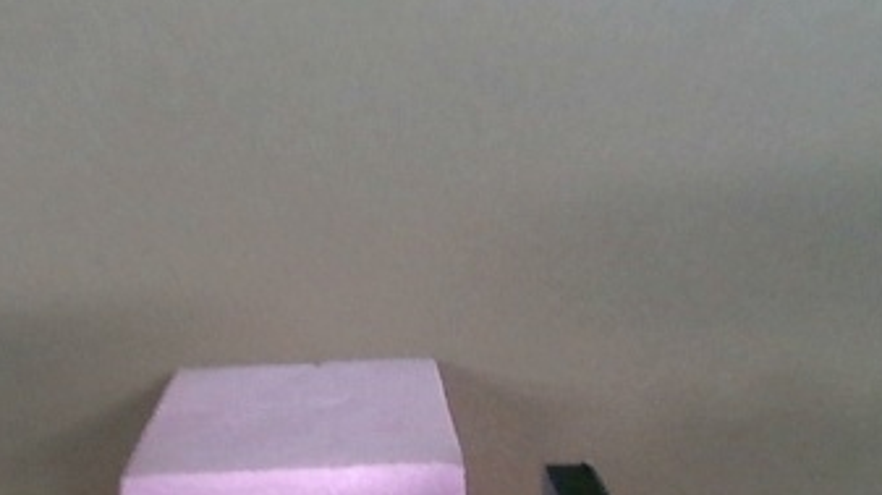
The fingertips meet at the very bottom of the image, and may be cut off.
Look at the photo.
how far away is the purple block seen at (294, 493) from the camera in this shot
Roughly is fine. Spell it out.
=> seven inches
